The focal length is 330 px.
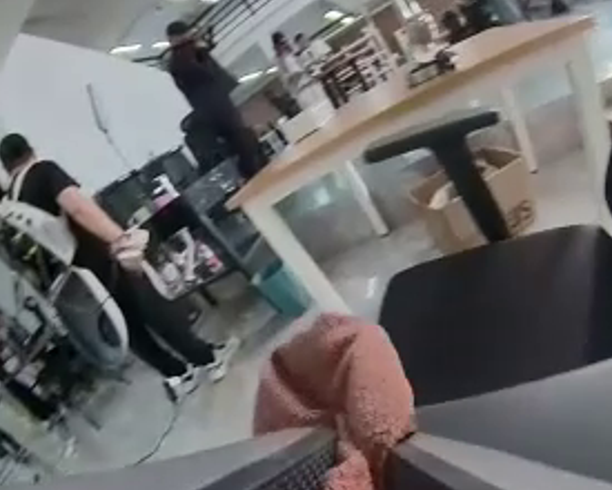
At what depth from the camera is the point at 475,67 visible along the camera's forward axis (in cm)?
61.6

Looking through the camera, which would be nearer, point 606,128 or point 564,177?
point 606,128

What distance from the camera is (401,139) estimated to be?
0.564m

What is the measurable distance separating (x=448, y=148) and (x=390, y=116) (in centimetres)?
20.7

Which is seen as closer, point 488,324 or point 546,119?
point 488,324

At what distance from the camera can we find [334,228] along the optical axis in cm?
211.4

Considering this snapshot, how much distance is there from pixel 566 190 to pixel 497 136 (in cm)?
46.6

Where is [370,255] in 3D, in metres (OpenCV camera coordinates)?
(0.349, 0.053, 1.829)

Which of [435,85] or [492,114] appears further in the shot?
[435,85]

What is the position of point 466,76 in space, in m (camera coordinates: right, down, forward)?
(0.324, -0.364, 0.630)

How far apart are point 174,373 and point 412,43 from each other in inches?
79.53

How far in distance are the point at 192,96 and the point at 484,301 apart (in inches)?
105.64

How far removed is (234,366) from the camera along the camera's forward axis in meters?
1.842

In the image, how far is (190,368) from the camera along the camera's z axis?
193.8 cm

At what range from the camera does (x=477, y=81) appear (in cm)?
62.8

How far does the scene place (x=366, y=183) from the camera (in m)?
1.885

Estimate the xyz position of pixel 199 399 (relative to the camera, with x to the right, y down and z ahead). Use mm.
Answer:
(-625, 855, 1807)

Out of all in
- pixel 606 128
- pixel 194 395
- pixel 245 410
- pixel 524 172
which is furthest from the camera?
pixel 194 395

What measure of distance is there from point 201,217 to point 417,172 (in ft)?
3.720

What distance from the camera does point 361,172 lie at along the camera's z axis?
1.871 m

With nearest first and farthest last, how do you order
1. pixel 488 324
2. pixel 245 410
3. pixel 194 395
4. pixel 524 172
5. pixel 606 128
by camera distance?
pixel 488 324
pixel 606 128
pixel 524 172
pixel 245 410
pixel 194 395

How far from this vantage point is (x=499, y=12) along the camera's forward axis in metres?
3.310

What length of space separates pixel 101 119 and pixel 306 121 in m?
2.531
